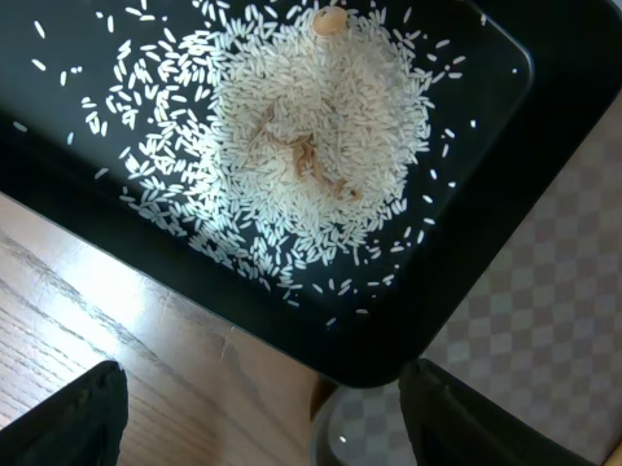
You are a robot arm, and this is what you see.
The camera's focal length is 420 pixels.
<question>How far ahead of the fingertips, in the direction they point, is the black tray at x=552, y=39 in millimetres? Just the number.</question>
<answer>134</answer>
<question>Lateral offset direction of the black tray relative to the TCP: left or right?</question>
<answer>right</answer>
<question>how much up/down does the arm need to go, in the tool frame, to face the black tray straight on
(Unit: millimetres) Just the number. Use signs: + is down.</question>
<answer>-68</answer>
